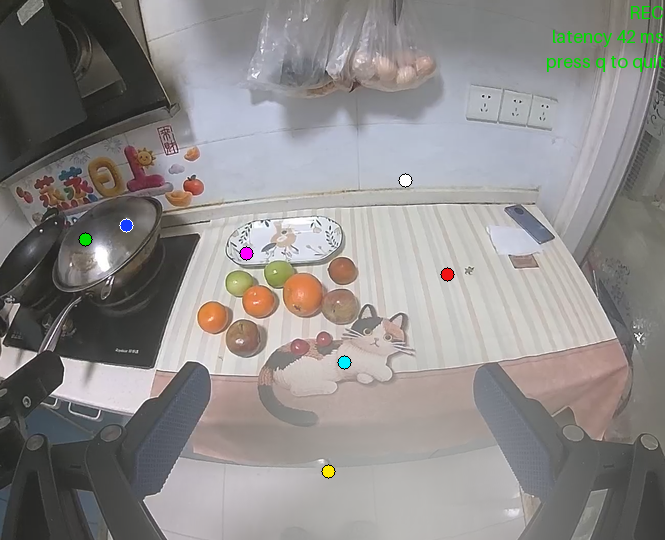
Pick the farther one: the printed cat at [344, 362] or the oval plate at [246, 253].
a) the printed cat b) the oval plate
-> b) the oval plate
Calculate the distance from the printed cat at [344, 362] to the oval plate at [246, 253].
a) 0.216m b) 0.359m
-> b) 0.359m
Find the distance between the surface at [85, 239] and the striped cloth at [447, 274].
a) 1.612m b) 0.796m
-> b) 0.796m
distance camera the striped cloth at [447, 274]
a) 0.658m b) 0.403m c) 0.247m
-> a) 0.658m
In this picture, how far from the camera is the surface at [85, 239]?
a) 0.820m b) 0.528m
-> b) 0.528m
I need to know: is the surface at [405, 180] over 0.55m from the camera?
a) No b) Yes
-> b) Yes
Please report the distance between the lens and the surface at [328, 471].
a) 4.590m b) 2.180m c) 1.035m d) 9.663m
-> c) 1.035m
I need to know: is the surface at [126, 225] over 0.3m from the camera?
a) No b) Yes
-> b) Yes
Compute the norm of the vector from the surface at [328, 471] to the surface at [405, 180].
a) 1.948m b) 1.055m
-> b) 1.055m
